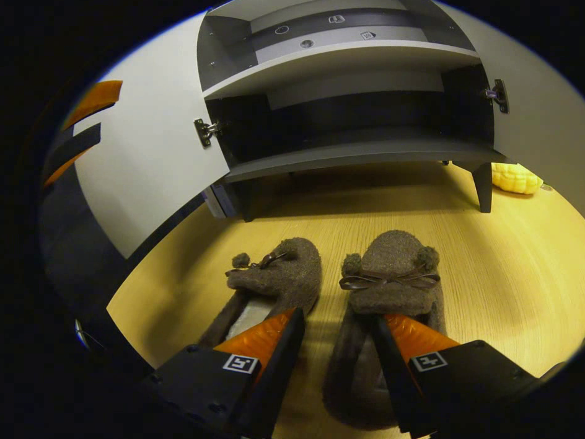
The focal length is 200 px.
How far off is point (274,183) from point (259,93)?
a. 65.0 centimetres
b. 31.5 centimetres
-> b
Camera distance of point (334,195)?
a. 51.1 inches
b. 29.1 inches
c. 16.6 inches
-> c
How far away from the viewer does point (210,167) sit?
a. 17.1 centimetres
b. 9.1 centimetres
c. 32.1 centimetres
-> c
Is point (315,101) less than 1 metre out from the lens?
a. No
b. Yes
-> b
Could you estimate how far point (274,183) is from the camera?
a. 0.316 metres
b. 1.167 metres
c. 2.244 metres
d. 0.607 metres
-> d
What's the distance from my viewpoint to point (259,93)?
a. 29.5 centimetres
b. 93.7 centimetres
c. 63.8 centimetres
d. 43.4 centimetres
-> d
